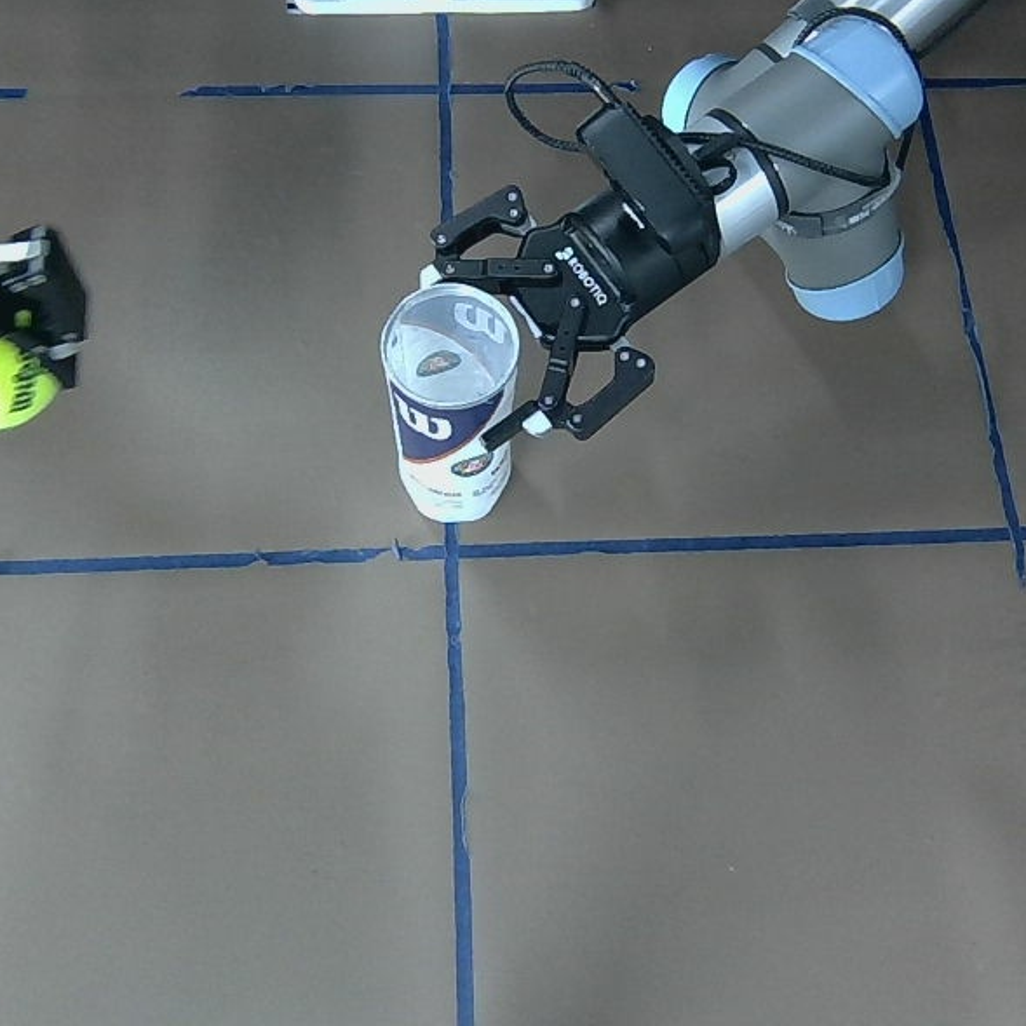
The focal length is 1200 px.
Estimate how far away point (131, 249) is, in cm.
92.0
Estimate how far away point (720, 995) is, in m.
0.73
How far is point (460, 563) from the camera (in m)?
0.83
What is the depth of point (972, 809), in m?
0.78
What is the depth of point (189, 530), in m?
0.84
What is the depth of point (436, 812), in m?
0.76
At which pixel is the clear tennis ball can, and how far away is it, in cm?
(452, 351), 74.7 cm
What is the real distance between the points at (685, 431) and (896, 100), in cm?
29.2
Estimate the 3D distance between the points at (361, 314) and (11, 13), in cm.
41.5
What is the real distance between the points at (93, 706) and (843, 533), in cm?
52.1
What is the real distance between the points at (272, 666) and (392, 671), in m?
0.08
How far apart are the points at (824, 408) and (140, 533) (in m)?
0.50
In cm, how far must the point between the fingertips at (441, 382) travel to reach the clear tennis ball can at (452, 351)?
6.0
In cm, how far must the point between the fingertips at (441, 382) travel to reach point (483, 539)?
18.3
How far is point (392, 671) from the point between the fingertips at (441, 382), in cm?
22.5
